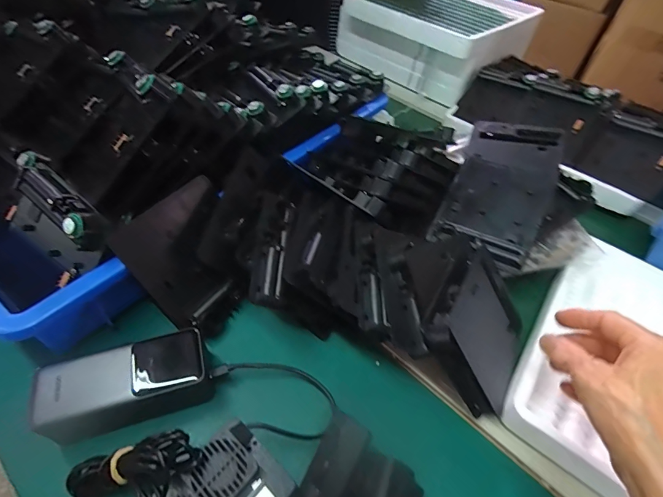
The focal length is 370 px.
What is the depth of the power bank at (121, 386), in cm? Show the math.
Edge pixels: (29, 413), (205, 365)
Actual size ≈ 15.8 cm
Size in pixels = √((205 − 29)² + (413 − 365)²) = 182 px
Distance from the camera = focal length × actual size ÷ size in pixels = 370 × 15.8 ÷ 182 = 32.1 cm
